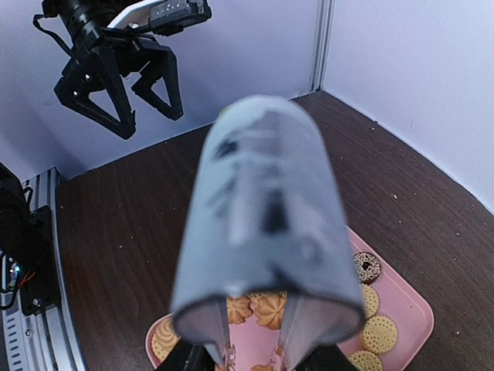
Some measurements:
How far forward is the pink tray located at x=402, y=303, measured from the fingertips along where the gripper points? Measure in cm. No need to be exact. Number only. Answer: 13
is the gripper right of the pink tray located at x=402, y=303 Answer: no
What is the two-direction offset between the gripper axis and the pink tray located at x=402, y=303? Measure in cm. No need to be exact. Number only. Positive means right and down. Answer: (19, 17)
